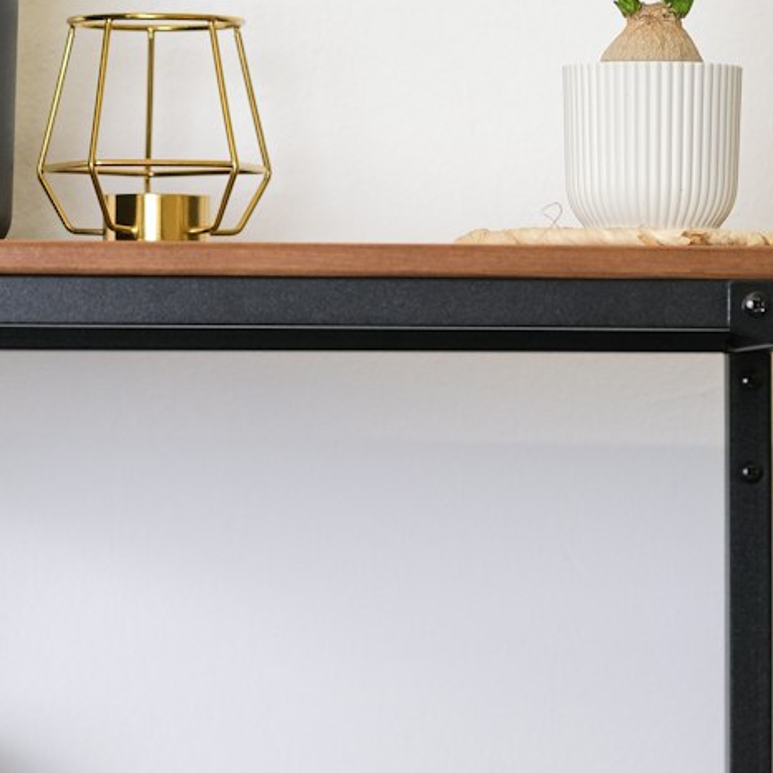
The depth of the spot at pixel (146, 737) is 1.49 metres.
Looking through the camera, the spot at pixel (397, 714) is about 1.50 metres away.
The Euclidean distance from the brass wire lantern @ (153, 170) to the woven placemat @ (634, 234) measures 0.21 metres.
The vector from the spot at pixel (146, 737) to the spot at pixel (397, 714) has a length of 0.11 metres.
